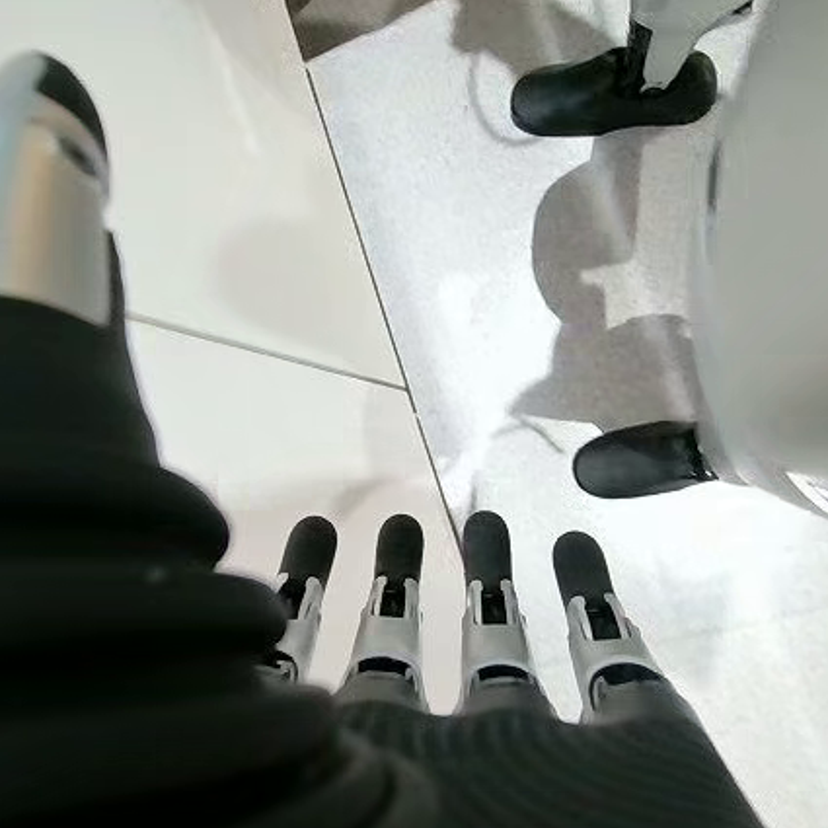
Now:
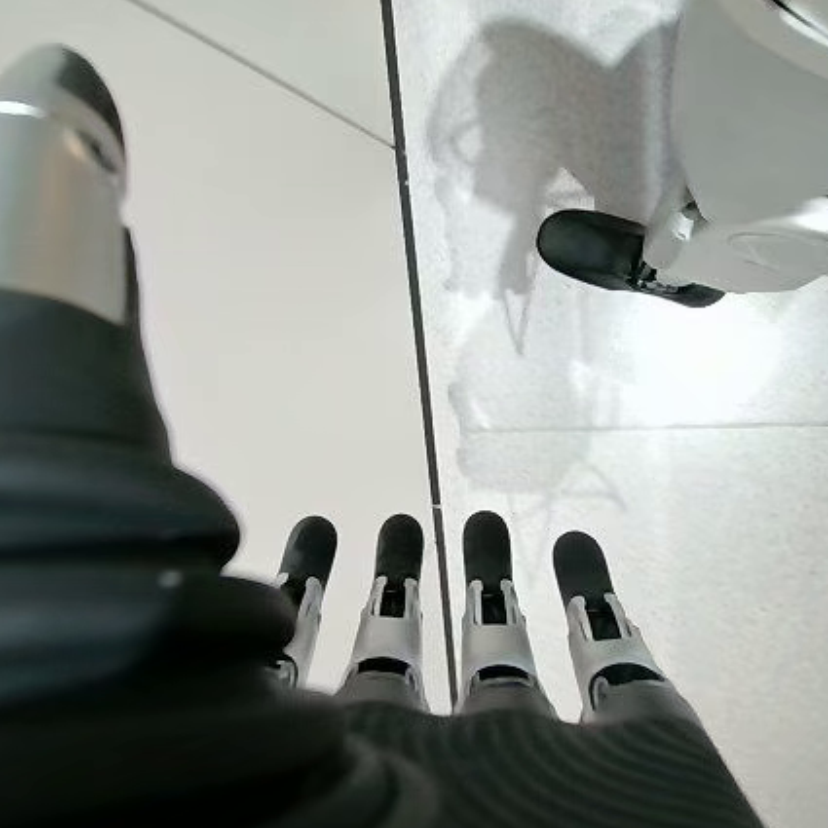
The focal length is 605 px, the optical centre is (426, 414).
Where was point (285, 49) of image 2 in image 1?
[305, 340]
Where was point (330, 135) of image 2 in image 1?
[355, 408]
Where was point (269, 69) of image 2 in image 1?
[295, 363]
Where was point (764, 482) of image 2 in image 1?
out of view
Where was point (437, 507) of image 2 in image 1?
hidden
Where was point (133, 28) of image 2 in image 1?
[165, 362]
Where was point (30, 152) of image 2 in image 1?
on the gripper
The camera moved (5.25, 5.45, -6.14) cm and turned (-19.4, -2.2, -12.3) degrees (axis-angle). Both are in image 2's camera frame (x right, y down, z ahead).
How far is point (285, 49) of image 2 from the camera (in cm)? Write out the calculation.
In image 1: (305, 340)
Lens distortion: too large to triangulate
Depth by eye ≈ 38.6 cm
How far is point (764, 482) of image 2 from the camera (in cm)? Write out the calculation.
In image 1: out of view, so can't triangulate
Depth by eye ≈ 62.0 cm
